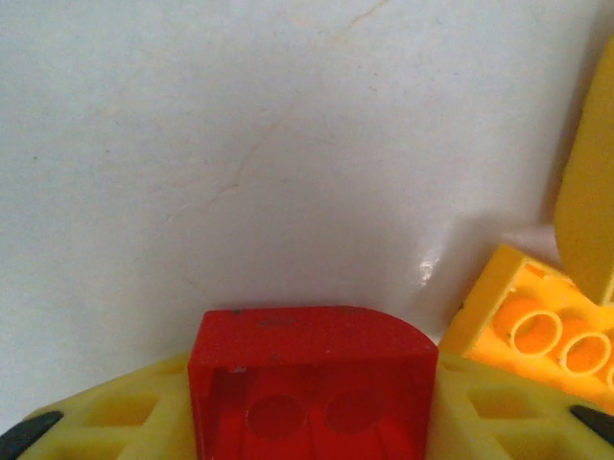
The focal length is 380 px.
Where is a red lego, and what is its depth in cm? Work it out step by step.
Location: (310, 382)
Endpoints: (190, 383), (433, 383)
Apparent size = 433 - 190 = 243 px
Real size ≈ 4.5 cm
Distance = focal length · real size / apparent size = 380 · 4.5 / 243 = 7.0 cm
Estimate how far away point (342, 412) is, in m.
0.07
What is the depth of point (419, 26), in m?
0.08
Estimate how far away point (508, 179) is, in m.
0.09
